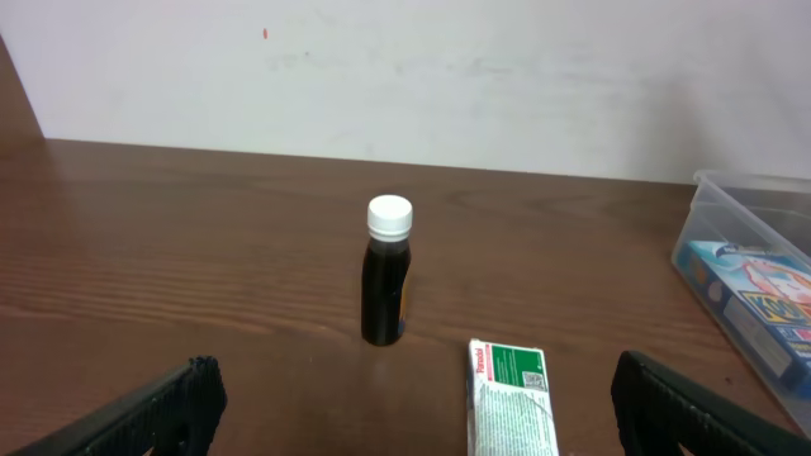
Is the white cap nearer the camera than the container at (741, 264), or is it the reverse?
the white cap
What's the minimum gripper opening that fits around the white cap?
approx. 0.028 m
